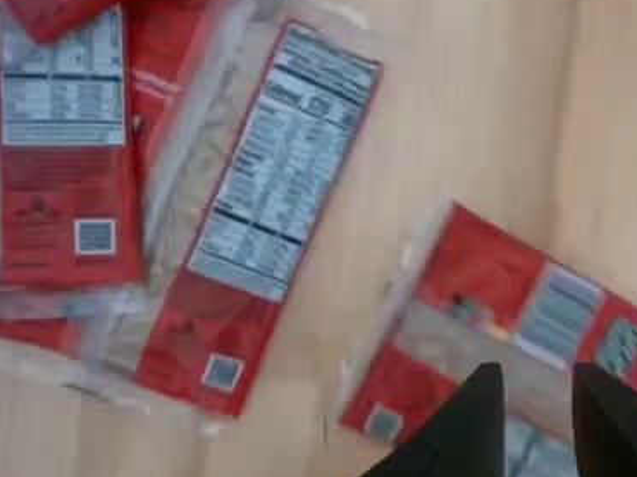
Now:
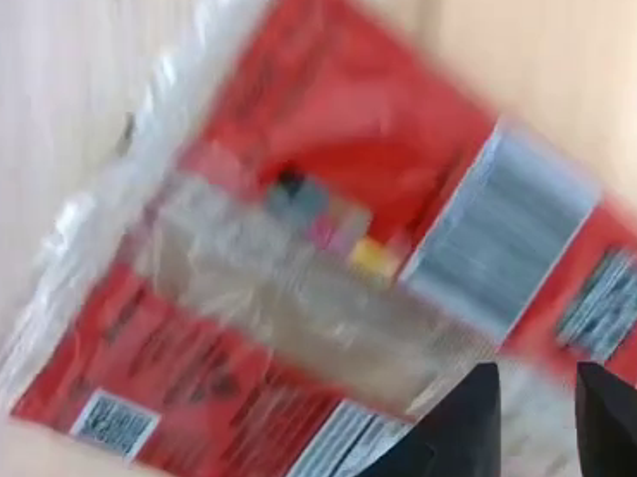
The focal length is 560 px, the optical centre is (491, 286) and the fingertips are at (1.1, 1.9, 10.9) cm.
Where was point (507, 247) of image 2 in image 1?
[561, 321]
